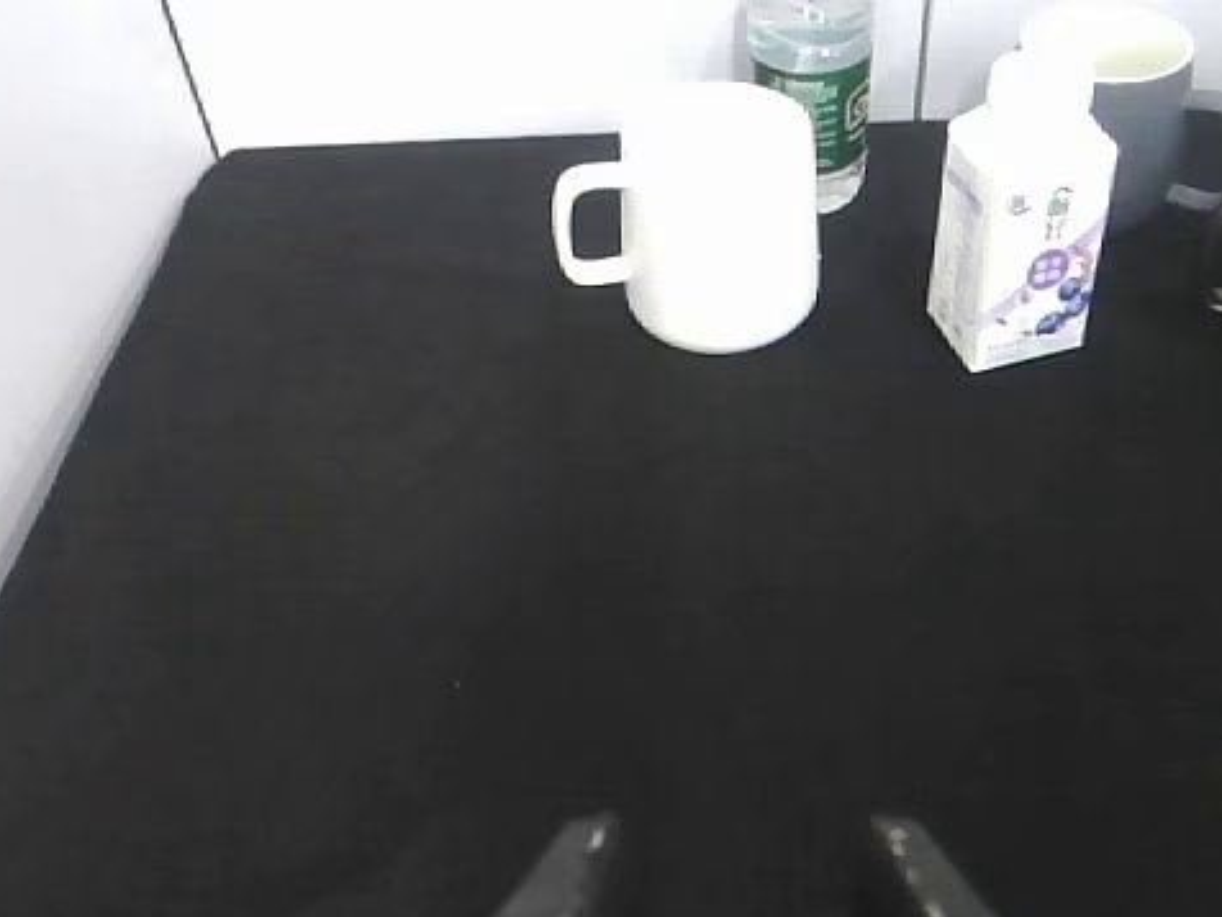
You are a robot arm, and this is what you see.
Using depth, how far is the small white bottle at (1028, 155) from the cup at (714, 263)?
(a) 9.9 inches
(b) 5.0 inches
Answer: b
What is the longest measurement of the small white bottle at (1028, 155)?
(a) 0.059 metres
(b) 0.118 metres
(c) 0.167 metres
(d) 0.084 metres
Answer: b
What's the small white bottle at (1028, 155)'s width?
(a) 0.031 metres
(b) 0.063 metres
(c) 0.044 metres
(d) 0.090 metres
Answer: b
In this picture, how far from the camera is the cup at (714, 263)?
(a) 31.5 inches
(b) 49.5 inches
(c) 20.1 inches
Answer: c
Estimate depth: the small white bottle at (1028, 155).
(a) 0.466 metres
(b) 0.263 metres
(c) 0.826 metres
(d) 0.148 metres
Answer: a
